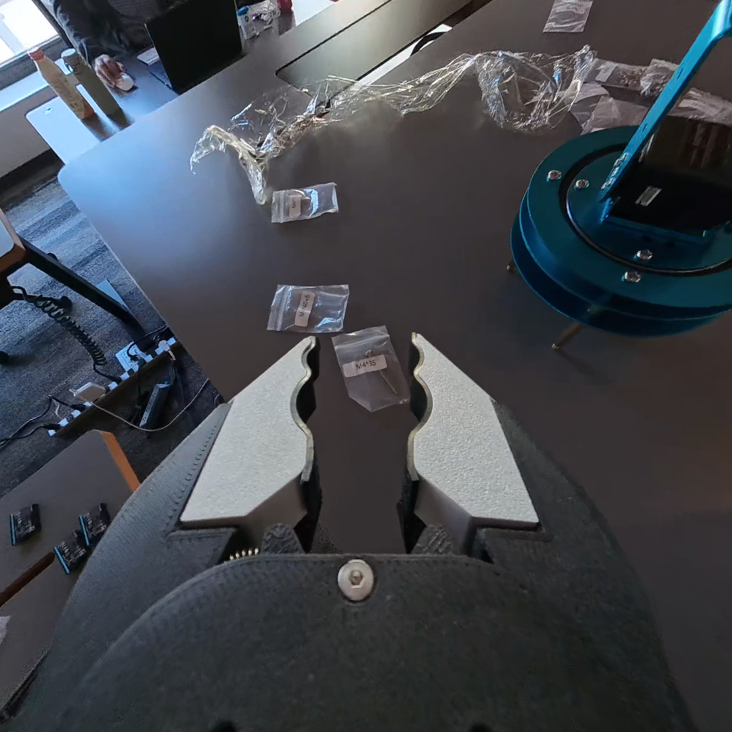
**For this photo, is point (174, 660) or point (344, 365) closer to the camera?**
point (174, 660)

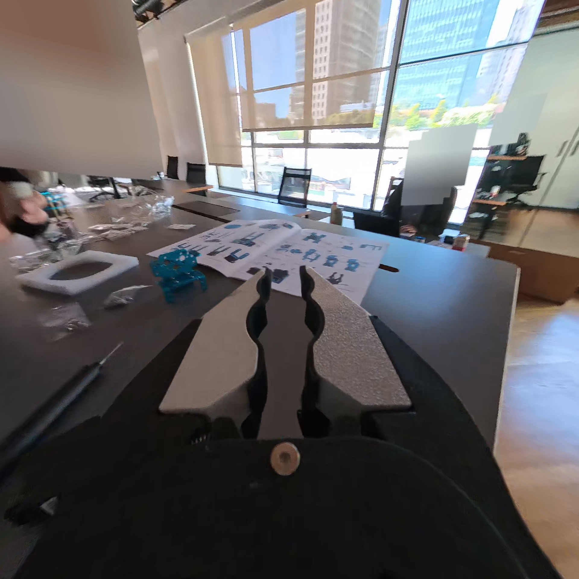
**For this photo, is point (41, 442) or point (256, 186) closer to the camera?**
point (41, 442)

